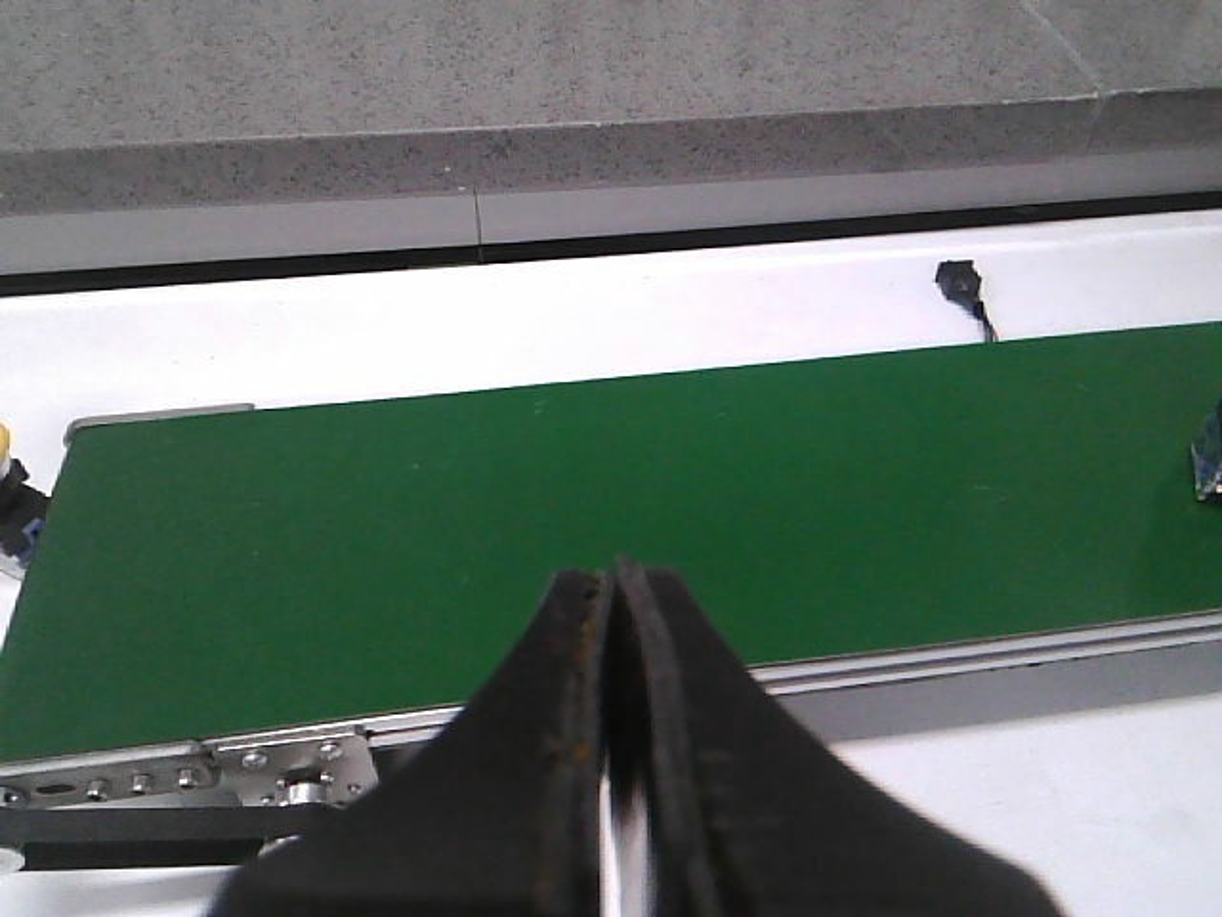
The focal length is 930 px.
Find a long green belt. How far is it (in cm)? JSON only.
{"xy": [264, 568], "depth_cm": 35.6}
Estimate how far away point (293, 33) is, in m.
0.591
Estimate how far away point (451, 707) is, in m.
0.319
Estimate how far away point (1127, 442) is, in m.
0.403
